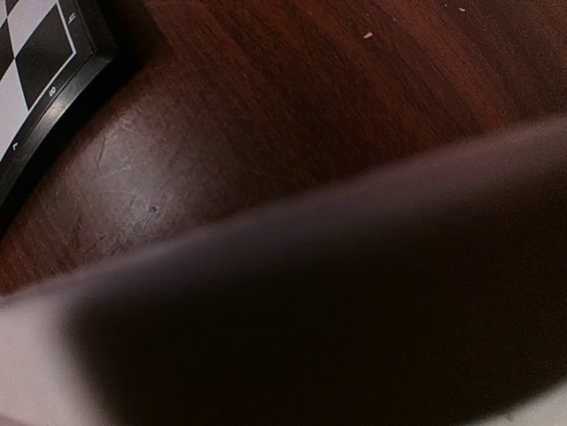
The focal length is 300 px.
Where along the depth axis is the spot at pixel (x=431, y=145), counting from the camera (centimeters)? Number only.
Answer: 8.0
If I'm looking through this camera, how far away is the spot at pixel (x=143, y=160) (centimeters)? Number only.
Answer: 9.4
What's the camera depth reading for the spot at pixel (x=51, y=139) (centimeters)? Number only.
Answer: 8.7
